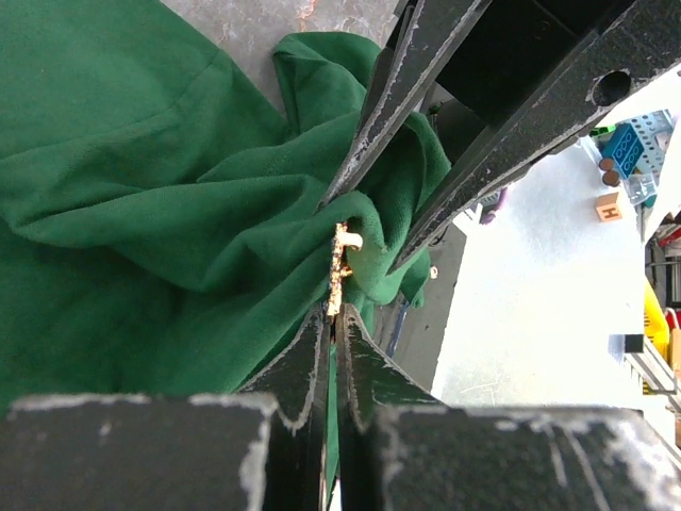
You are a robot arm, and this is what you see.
1. How far does the camera sit from the spot at (133, 171)? (in millimetres) Leave out the unit.
219
2. Let me know whether the spot at (409, 303) is farther from the camera than 300 millimetres.
yes
3. depth of the spot at (315, 80)
(in millimetres) Leave out the unit.
307
4. What is the Euclidean distance between the spot at (421, 380) and the spot at (446, 262)? (in millimetres) Leave out the unit.
108
5. distance camera the spot at (550, 204)
(in millimetres) Leave out the unit.
578
6. How far is the spot at (315, 80) away from the spot at (550, 204)? (in millimetres) Leave out the unit.
394
